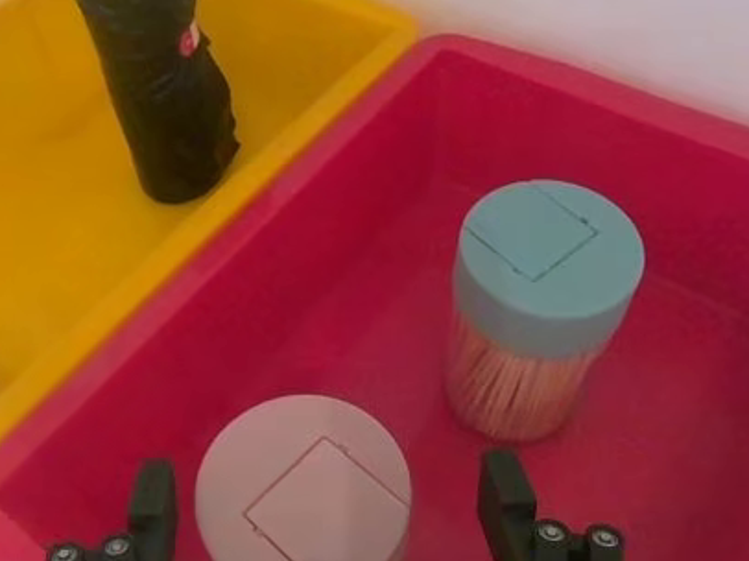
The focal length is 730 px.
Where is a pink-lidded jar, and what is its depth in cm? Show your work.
Position in the image: (303, 508)
Edges: (196, 511), (410, 511)
Apparent size = 410 - 196 = 214 px
Physical size ≈ 5.3 cm
Distance from the camera = focal length × physical size / apparent size = 730 × 5.3 / 214 = 18.1 cm
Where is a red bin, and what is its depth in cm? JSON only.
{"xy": [737, 316], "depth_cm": 29.8}
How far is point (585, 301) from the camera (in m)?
0.210
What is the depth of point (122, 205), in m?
0.365
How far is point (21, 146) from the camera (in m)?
0.387
